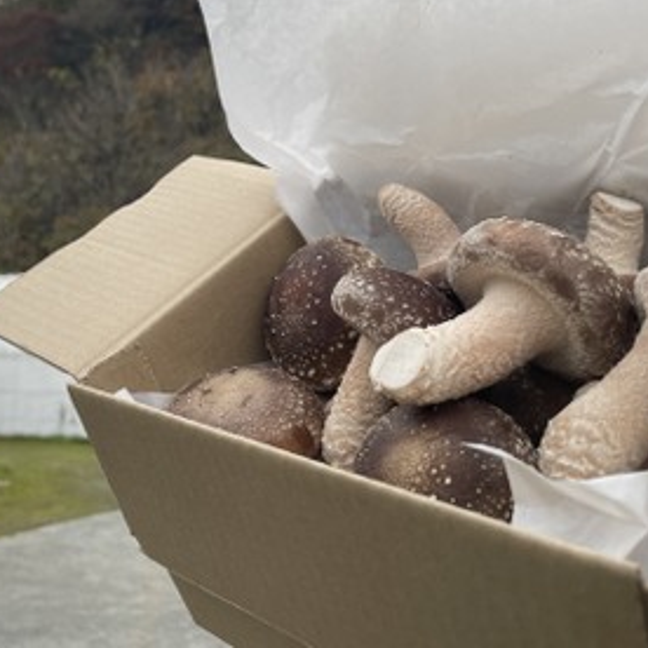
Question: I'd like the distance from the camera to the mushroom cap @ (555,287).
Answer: I'd estimate 62.4 cm.

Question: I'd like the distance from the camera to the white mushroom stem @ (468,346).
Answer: I'd estimate 61.4 cm.

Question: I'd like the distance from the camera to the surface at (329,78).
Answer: I'd estimate 73.6 cm.

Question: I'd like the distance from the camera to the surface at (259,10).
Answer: I'd estimate 75.5 cm.

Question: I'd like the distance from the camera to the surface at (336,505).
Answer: I'd estimate 55.3 cm.

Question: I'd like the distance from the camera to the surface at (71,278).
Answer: I'd estimate 77.1 cm.

